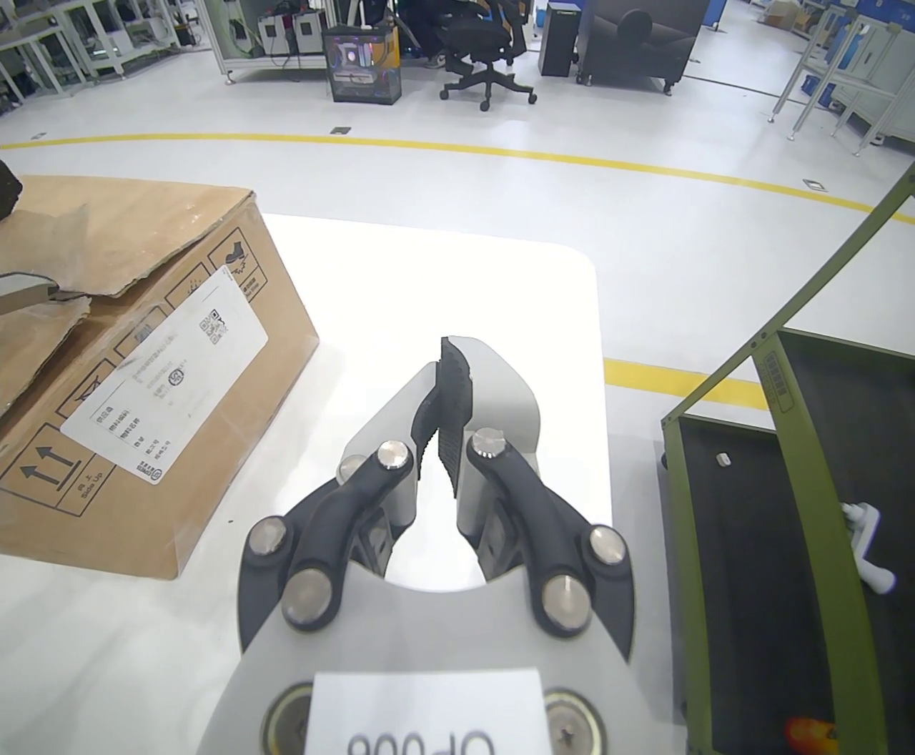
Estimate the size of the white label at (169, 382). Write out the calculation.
Actual size ≈ 12.7 cm
Edge pixels: (106, 459), (243, 294)
Size in pixels = √((243 − 106)² + (459 − 294)²) = 214 px
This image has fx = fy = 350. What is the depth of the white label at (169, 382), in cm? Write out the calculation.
Depth = focal length × actual size / size in pixels = 350 × 12.7 / 214 = 20.8 cm
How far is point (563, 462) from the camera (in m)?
0.28
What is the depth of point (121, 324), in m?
0.17
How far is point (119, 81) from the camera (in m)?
3.11
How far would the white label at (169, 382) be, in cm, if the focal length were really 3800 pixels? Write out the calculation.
Depth = focal length × actual size / size in pixels = 3800 × 12.7 / 214 = 225.5 cm
